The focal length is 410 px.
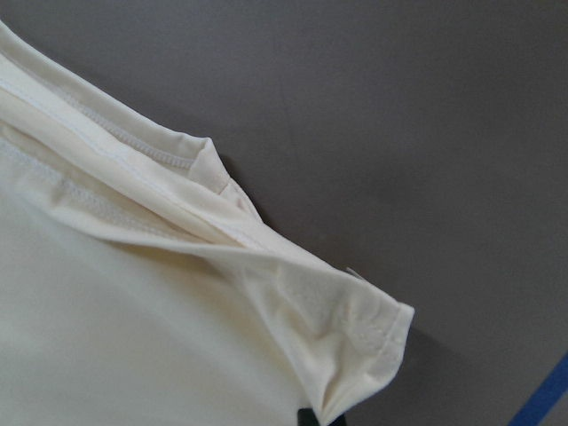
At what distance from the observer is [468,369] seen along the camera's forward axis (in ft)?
0.623

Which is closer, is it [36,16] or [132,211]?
[132,211]

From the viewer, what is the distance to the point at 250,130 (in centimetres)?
20.0

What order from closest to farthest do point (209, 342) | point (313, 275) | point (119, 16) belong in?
1. point (313, 275)
2. point (209, 342)
3. point (119, 16)

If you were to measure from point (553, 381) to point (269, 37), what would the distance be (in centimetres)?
20.5

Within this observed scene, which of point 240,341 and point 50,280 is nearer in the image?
point 240,341

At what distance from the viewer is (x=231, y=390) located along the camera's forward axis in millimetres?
188

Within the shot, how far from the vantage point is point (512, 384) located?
18.7cm

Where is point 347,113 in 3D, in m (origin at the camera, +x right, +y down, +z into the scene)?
(0.029, -0.046, 0.192)

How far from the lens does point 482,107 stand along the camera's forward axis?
0.595ft

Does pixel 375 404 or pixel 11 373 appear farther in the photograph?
pixel 11 373

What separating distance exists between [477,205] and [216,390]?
0.146m

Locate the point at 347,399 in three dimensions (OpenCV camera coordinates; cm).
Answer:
(2.3, 6.9, 15.0)

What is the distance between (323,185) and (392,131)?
1.57 inches

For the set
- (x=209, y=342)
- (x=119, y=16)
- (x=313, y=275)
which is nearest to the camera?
(x=313, y=275)

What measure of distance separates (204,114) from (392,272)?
119 millimetres

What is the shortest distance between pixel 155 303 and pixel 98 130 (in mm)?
89

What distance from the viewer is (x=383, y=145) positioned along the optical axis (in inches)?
7.47

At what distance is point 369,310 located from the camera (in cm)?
16.0

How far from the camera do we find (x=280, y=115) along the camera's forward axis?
197 millimetres

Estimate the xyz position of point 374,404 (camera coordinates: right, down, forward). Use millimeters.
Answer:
(44, 93, 199)

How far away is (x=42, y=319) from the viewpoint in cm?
21.4
